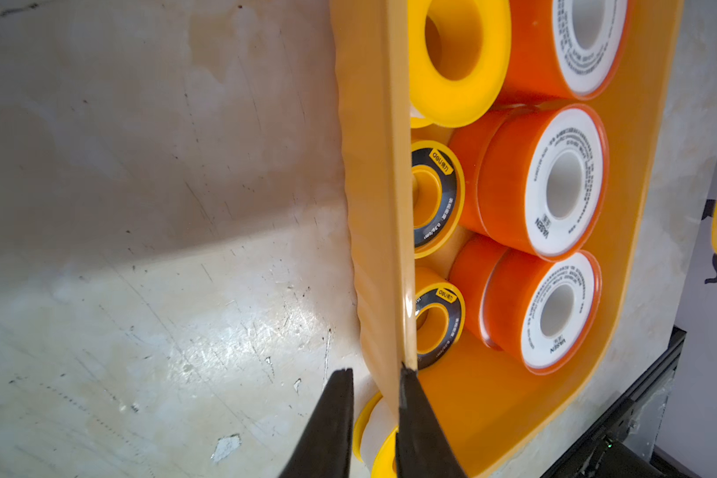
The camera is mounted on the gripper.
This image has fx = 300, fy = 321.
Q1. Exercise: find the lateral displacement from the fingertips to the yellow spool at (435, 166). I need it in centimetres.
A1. Something like 3.1cm to the right.

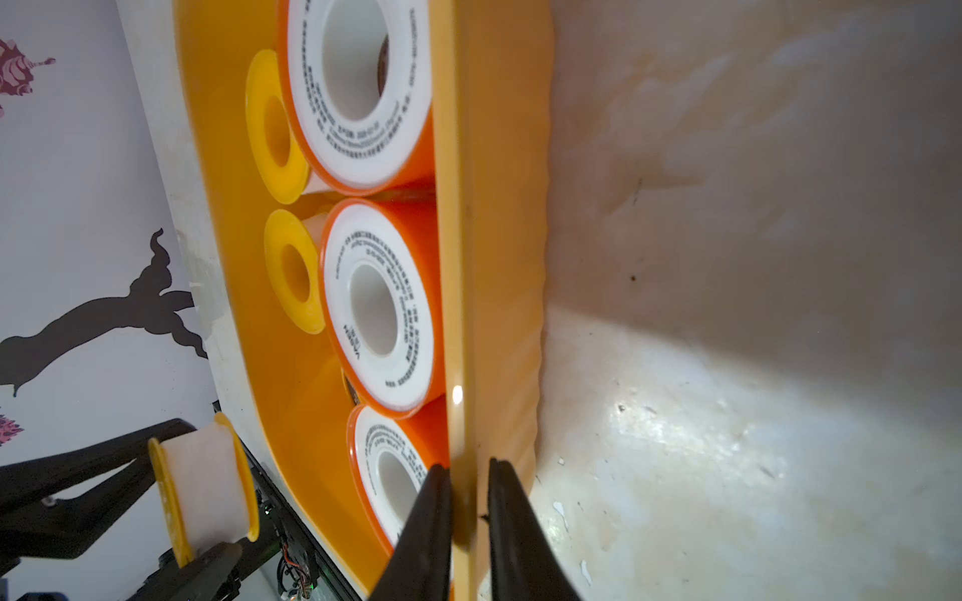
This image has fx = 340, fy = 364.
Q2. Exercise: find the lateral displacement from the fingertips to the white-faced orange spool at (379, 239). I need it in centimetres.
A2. Something like 3.0cm to the left.

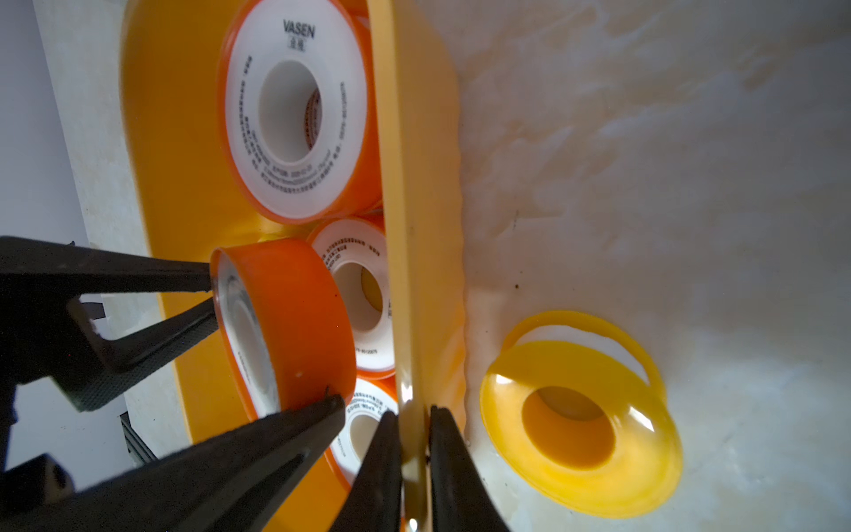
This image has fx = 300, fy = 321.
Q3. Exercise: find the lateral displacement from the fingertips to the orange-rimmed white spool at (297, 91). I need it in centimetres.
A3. Something like 5.0cm to the left.

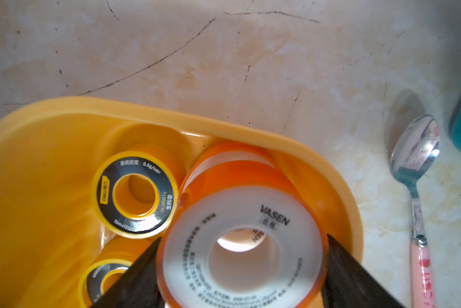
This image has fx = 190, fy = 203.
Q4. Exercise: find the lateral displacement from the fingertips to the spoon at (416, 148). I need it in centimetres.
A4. Something like 11.7cm to the right.

